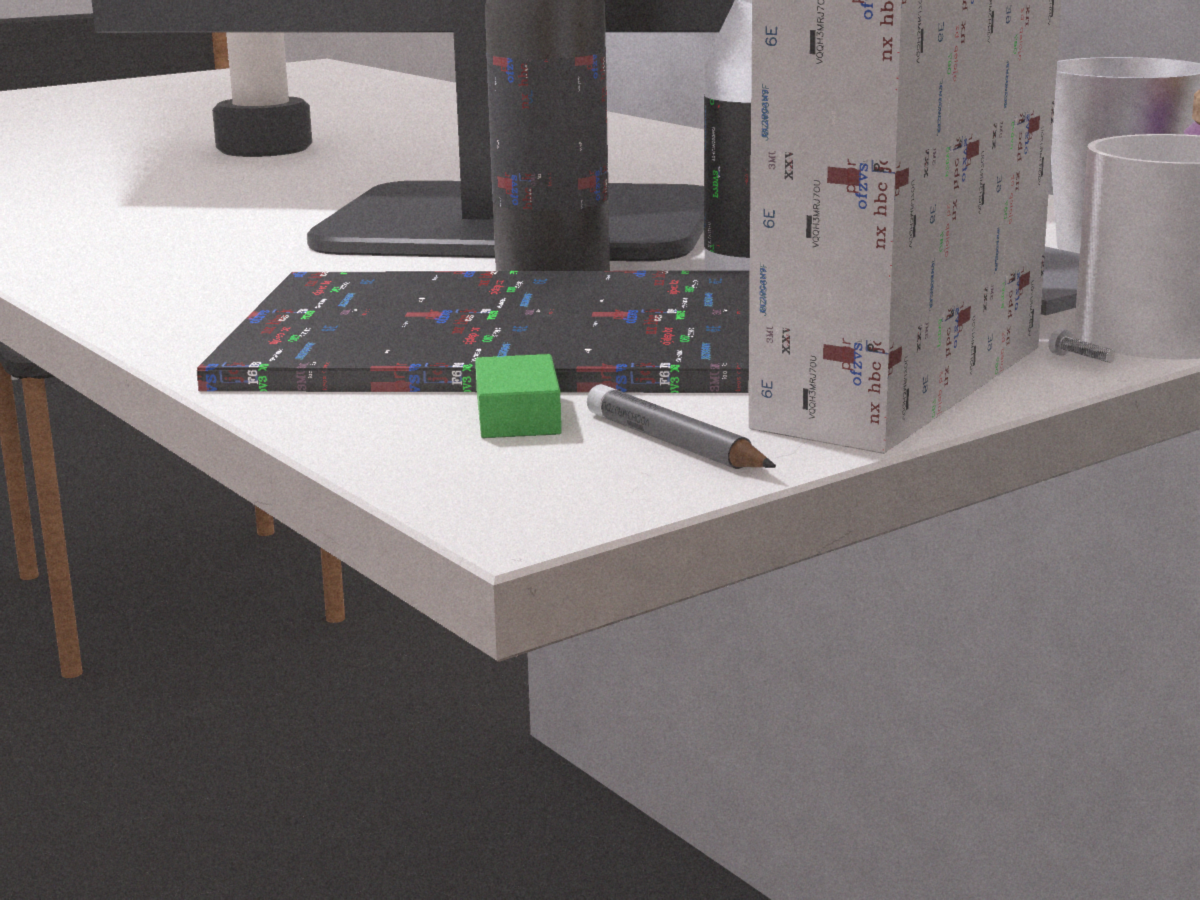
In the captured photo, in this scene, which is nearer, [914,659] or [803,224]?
[803,224]

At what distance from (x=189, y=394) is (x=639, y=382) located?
18.9 centimetres

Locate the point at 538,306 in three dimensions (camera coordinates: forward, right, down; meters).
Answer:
(0.823, -0.029, -0.067)

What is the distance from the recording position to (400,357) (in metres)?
0.748

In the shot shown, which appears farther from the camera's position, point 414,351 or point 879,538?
point 879,538

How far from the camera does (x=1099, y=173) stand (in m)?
0.757

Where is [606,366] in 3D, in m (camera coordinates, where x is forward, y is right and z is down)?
(0.730, 0.003, -0.035)

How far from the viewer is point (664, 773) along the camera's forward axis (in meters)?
2.014

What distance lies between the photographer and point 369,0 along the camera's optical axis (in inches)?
39.61

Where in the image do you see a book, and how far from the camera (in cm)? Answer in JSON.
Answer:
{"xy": [490, 320], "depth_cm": 80.1}

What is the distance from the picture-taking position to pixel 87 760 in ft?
7.250

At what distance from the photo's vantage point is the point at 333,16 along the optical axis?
1.013 meters

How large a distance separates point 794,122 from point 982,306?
0.425ft

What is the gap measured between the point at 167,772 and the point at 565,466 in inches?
65.55

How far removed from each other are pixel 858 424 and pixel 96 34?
217.1 cm

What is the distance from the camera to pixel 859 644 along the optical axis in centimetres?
168.6

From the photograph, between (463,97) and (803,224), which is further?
(463,97)

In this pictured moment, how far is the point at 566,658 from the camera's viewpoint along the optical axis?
2.137 meters

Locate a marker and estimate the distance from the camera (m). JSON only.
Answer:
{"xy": [676, 428], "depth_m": 0.657}
